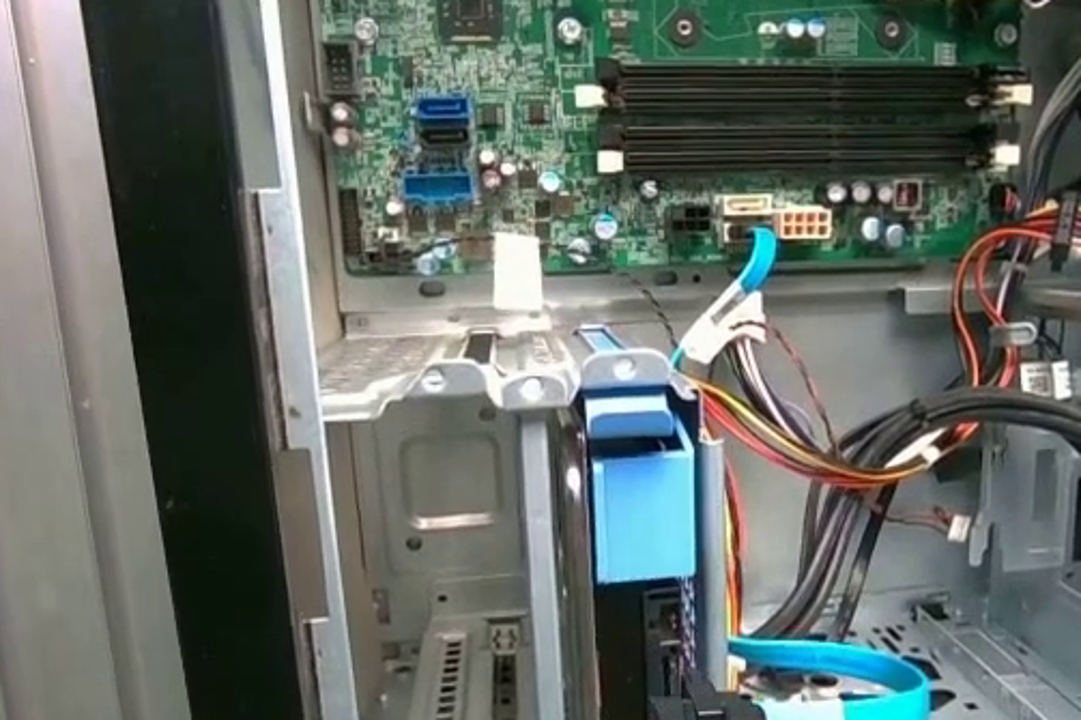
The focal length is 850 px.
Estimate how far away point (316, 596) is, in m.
0.15
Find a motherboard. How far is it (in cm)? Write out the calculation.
Pixel: (626, 74)
Endpoints: (321, 81), (1011, 81)
Apparent size = 1011 - 321 = 690 px
Real size ≈ 23.7 cm
Depth = focal length · real size / apparent size = 850 · 23.7 / 690 = 29.2 cm
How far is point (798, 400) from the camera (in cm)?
33.9
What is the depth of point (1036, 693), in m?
0.30
